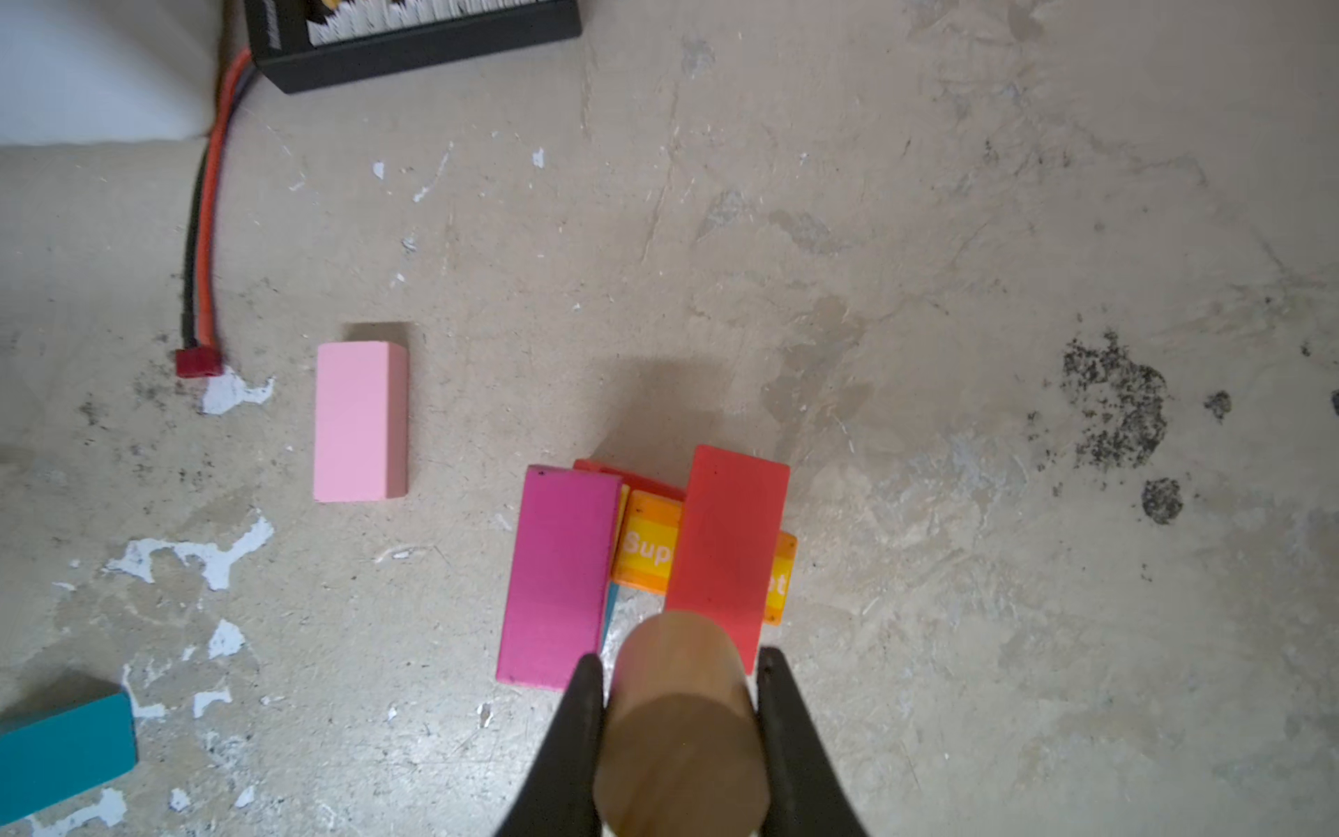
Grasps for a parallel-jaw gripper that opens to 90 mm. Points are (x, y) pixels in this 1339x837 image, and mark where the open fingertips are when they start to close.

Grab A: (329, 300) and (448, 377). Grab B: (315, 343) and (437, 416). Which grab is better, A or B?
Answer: B

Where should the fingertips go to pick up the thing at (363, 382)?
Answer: [[310, 423], [430, 421]]

